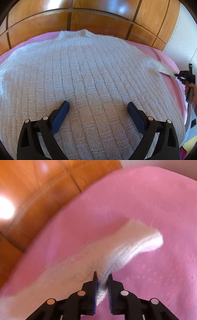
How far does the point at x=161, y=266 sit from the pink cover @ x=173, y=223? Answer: 9.4 cm
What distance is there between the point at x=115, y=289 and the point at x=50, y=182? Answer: 41.0 cm
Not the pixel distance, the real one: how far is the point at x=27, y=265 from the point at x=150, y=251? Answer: 36.4 cm
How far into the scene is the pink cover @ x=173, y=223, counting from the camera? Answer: 14.9 cm
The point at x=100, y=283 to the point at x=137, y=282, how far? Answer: 5.8 cm
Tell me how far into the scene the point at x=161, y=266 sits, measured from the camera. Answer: 11.9 cm
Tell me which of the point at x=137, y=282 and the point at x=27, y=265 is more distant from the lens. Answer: the point at x=27, y=265
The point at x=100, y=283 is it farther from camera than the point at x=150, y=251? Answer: nope
